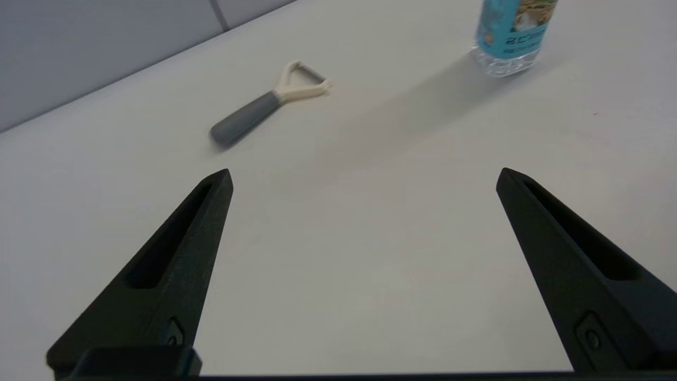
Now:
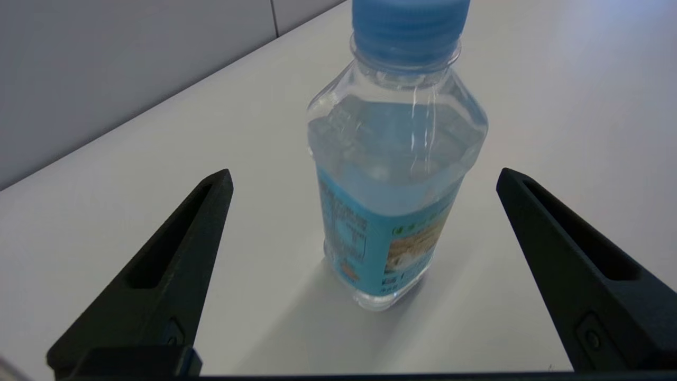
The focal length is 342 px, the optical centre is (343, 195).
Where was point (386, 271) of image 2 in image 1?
[511, 29]
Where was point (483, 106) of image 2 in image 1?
out of view
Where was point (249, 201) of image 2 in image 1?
[430, 21]
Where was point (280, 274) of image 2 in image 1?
[444, 56]
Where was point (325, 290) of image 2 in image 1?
[469, 66]
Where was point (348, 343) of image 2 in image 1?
[477, 88]
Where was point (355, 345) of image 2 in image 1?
[481, 90]
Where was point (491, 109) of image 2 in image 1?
out of view
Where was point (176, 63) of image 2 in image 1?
out of view
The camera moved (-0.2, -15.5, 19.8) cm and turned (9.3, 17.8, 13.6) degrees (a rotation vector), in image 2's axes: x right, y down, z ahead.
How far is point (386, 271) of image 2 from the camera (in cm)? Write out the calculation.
Match in image 1: (511, 29)
Lens distortion: small
With the camera's turn undone = (511, 29) rotated by (-9.3, -17.8, -13.6) degrees = (357, 85)
Disparity in y = 85 - 271 = -186 px
Pixels from centre = 85 - 195 = -110 px
Depth = (focal length × move down - pixels from centre × move ahead) / disparity = (342 × (-15.5) - (-110) × 19.8) / (-186) = (-5301 - (-2178)) / (-186) = -3123 / (-186) = 16.8 cm
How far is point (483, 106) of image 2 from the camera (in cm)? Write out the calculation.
Match in image 1: out of view, so can't triangulate
Depth by eye ≈ 33.2 cm
